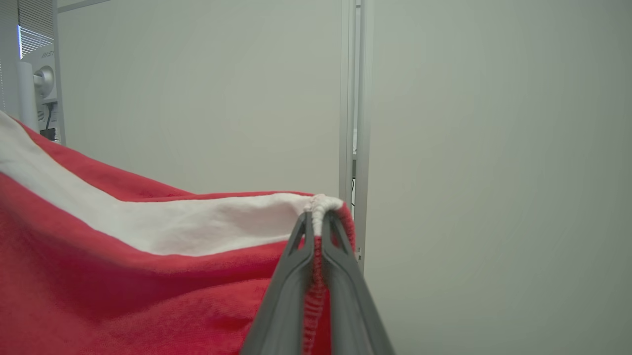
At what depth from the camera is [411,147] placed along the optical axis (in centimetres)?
60.8

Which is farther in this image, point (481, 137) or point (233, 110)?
point (233, 110)

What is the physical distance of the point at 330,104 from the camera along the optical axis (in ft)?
2.115

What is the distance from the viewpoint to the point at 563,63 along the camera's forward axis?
1.663ft

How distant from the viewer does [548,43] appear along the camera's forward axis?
50.9cm

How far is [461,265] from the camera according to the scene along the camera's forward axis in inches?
23.88

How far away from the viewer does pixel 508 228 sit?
0.573 metres

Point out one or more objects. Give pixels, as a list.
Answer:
- garment (123, 276)

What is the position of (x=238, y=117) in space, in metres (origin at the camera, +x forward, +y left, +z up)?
(0.704, 0.223, 0.233)

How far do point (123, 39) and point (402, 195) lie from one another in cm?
99.5

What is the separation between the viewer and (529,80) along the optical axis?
528mm

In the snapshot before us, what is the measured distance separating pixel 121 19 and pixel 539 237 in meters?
1.355

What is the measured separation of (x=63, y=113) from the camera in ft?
2.761

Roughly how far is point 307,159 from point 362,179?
0.524 feet

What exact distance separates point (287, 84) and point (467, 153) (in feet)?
1.625

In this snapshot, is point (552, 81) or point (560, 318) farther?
point (560, 318)

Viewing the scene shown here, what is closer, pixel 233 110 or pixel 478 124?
pixel 478 124

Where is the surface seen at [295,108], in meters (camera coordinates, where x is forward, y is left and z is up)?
(0.666, 0.055, 0.245)
